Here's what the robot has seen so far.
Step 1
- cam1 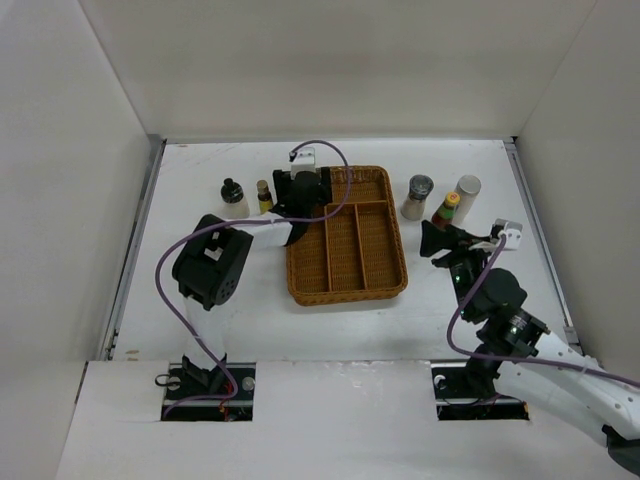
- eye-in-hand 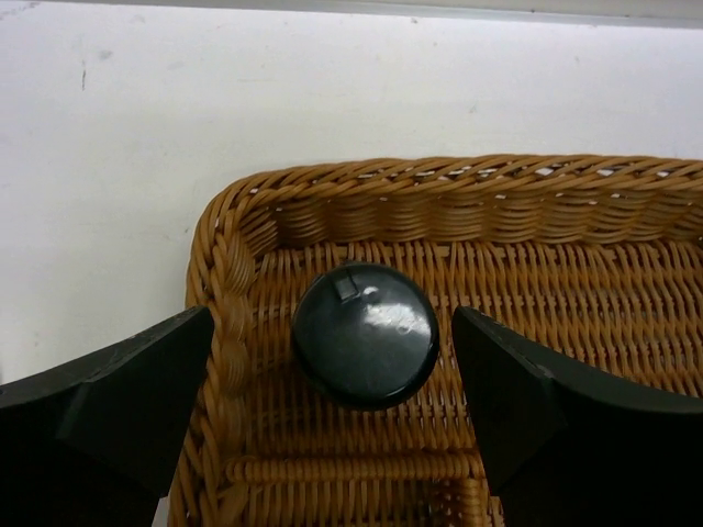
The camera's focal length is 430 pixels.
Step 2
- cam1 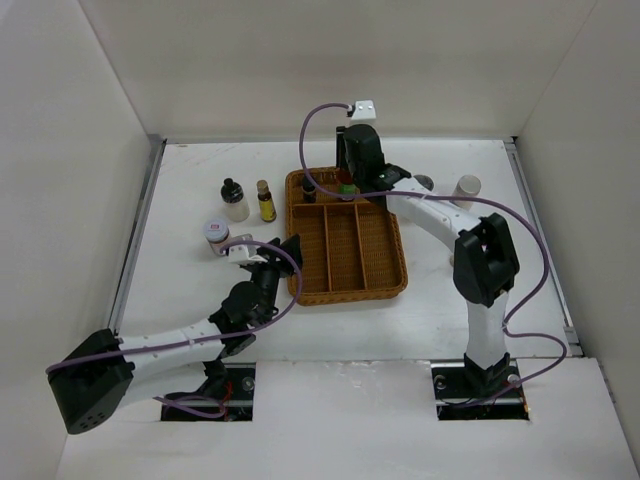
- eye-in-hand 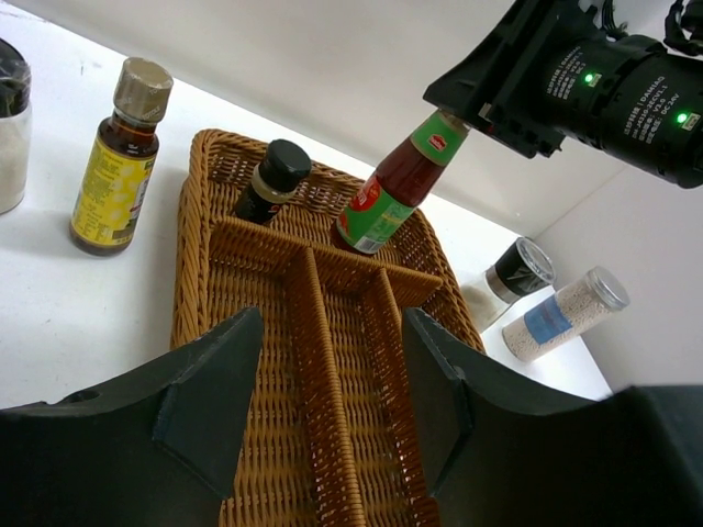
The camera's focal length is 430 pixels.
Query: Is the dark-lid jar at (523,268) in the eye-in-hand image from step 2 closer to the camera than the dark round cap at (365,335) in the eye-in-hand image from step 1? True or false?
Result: false
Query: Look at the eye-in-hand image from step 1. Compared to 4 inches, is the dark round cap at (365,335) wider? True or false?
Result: false
